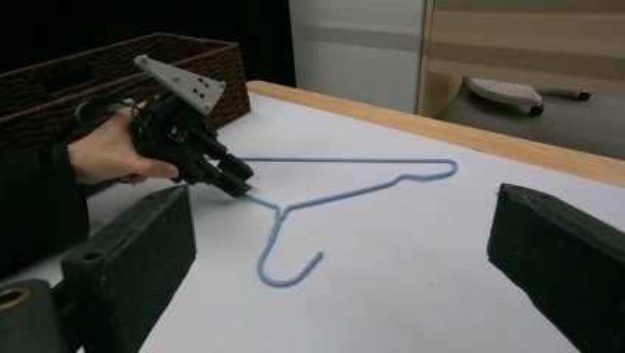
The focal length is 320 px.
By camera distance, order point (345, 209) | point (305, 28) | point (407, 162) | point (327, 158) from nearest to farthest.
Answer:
point (345, 209) < point (407, 162) < point (327, 158) < point (305, 28)

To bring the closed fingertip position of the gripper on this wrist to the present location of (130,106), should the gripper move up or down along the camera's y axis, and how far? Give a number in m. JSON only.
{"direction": "up", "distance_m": 0.079}

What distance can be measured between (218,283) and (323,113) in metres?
0.343

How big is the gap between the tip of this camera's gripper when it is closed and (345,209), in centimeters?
24.0

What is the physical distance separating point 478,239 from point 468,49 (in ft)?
4.144

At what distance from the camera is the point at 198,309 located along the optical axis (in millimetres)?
268

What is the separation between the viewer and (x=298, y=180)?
40.1cm

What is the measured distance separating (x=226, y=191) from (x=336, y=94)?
1.515 meters

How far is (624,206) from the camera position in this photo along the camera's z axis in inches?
12.13

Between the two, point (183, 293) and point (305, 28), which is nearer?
point (183, 293)

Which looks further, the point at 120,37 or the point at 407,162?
the point at 120,37

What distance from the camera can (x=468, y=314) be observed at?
24.0 centimetres

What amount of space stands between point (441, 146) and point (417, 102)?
119.0cm

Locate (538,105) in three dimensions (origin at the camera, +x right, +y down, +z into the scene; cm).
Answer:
(112.1, -35.2, 157.2)

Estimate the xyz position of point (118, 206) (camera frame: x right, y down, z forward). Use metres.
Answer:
(-0.239, 0.038, 0.395)

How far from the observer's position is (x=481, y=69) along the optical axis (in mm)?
1314

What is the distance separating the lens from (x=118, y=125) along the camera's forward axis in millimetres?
323

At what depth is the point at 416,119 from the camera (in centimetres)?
52.9

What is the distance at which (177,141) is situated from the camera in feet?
1.072

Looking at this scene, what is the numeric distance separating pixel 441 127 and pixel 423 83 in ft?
3.548

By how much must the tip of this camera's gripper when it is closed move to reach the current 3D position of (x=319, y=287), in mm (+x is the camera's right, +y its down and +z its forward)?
(-3, 89, 161)

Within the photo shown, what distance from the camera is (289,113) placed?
1.836ft

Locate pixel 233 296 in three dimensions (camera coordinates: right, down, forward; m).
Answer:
(-0.067, 0.104, 0.275)

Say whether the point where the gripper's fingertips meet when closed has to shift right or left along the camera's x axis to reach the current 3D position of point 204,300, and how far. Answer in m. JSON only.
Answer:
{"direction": "left", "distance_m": 0.102}

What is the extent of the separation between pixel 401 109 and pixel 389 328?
147.5 cm

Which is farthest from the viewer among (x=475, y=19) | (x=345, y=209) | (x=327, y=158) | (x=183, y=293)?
(x=475, y=19)

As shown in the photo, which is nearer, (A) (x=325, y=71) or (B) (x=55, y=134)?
(B) (x=55, y=134)
